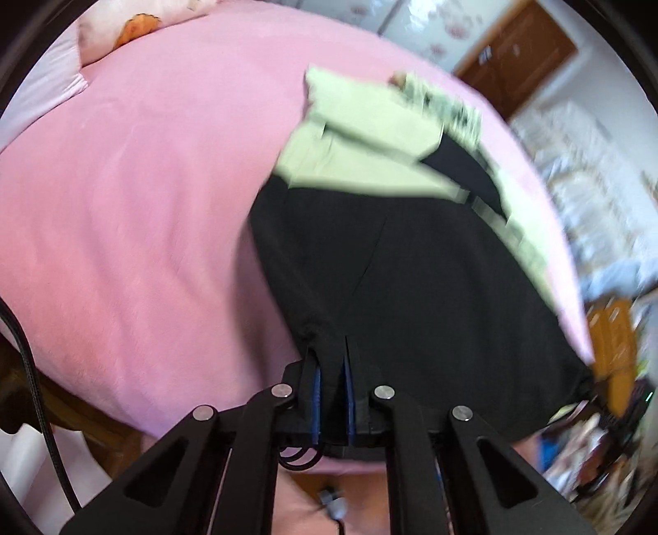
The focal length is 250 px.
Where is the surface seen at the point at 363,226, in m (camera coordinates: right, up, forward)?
(0.031, 0.046, 0.215)

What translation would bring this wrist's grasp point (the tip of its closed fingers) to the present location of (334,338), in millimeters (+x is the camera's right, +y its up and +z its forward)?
(3, 10, -28)

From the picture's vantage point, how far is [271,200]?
194 millimetres

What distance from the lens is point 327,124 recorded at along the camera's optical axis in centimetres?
25.7

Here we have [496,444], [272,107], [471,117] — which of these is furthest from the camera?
[471,117]

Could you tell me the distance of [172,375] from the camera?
127 mm

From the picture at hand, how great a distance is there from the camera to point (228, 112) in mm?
225

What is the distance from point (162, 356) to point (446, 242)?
0.892 ft

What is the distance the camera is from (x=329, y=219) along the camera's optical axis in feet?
0.68

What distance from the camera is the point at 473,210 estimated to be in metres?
0.31

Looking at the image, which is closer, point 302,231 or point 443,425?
point 443,425

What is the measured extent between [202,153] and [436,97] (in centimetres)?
52.6

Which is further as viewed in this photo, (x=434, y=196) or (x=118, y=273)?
(x=434, y=196)

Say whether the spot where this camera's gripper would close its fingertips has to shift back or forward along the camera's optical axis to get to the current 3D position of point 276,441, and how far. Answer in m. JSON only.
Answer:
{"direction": "back", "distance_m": 0.072}

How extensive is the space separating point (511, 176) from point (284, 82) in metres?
0.58

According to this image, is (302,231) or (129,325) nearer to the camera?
(129,325)

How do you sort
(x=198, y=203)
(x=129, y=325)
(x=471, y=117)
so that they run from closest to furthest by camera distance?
(x=129, y=325), (x=198, y=203), (x=471, y=117)

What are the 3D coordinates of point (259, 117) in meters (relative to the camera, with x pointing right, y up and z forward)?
(-0.077, 0.183, 0.236)

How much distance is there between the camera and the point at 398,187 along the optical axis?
0.26 m

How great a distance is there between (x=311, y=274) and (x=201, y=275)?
0.08m

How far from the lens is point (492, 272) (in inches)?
10.05

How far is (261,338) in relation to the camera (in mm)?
154

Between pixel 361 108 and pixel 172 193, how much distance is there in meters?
0.29

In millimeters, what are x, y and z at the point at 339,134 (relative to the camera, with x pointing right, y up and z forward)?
(14, 170, 261)

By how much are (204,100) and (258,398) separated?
322 millimetres

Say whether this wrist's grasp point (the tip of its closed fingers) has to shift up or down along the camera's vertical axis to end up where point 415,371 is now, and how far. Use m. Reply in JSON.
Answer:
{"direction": "down", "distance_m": 0.035}

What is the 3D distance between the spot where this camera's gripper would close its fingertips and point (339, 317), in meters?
0.04
